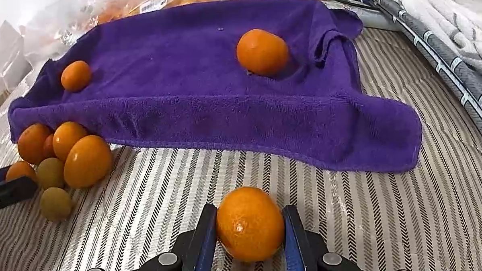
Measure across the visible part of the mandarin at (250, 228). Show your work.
True size ≈ 3.5 cm
Endpoints: (244, 186), (256, 262)
Size in pixels = √((256 - 244)² + (262 - 186)²) = 77 px
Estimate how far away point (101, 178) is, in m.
0.15
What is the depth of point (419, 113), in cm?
16.9
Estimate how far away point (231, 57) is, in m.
0.23
